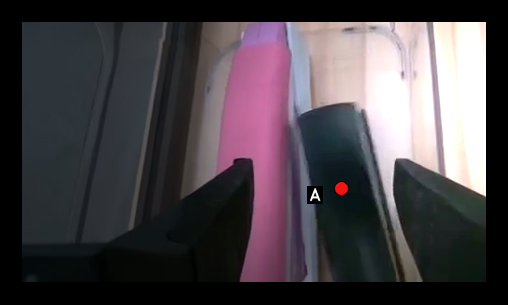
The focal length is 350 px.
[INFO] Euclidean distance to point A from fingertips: 5.0 centimetres
